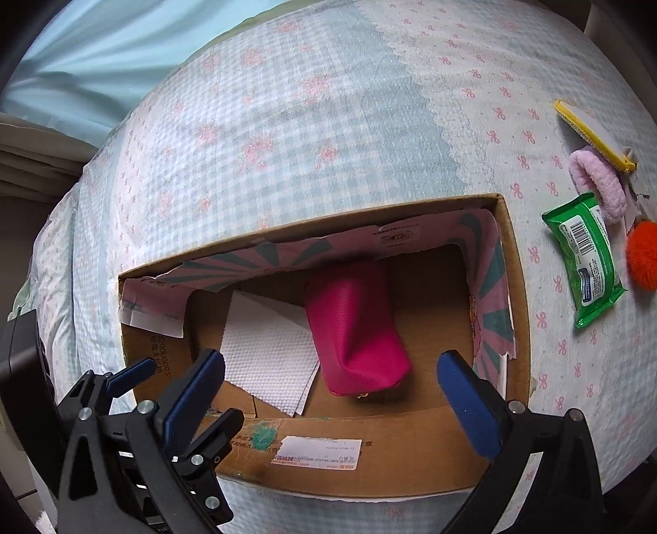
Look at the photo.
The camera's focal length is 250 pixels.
> Camera-to-pink zip pouch seen at (353, 328) range? Roughly is fine.
~17cm
> Camera-to-open cardboard box seen at (369, 468) range? Roughly is fine.
~13cm
> Camera-to-spot at (467, 162) range? Roughly is fine.
~19cm
